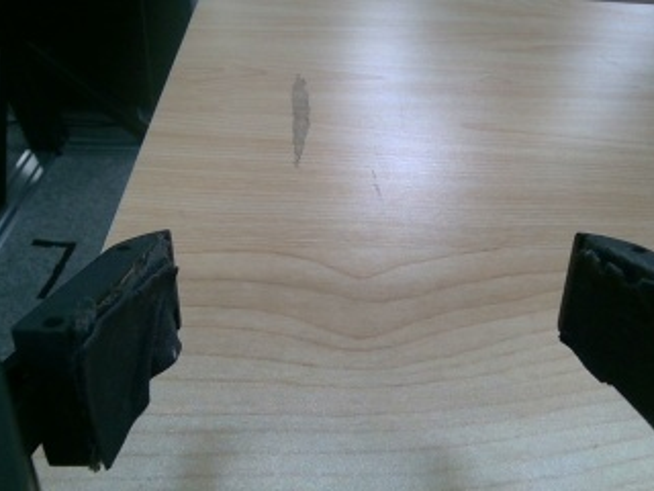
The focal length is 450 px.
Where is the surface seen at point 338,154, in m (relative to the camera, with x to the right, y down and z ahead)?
(0.005, -0.044, 0.213)

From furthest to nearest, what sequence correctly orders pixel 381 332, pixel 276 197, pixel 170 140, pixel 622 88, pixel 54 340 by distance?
pixel 622 88, pixel 170 140, pixel 276 197, pixel 381 332, pixel 54 340

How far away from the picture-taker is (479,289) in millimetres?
160

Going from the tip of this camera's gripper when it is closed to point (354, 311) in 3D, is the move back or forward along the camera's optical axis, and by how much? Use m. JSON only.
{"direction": "forward", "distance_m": 0.036}

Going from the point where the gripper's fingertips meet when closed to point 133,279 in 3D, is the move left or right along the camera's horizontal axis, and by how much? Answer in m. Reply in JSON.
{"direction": "left", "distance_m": 0.042}

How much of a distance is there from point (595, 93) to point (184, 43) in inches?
10.59

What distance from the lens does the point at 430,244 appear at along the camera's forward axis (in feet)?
0.572

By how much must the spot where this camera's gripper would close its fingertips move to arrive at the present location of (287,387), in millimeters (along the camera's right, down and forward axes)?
(-21, 34, 15)

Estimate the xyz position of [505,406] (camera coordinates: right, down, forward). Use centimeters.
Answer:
(5.2, 4.7, 12.9)

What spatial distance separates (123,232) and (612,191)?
218mm

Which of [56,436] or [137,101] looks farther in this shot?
[137,101]

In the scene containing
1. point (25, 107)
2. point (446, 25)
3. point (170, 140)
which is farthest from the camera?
point (25, 107)

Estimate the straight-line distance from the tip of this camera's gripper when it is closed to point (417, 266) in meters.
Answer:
0.058

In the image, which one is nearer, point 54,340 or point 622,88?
point 54,340

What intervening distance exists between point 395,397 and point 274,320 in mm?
45

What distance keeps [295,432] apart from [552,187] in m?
0.164

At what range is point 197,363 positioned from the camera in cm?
13.2

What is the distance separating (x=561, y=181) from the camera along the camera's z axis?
212mm

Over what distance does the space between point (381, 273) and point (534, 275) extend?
5.9 cm

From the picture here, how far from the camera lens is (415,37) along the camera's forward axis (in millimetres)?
329

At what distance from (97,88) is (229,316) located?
1.290 meters

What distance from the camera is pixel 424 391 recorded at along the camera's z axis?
0.131 meters

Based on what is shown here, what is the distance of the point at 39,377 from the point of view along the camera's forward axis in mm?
62

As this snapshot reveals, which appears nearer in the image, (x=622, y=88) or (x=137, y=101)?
(x=622, y=88)

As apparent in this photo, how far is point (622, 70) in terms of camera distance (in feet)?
1.039

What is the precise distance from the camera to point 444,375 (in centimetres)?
13.5

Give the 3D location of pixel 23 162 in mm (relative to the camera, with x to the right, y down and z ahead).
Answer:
(-814, -222, 1178)
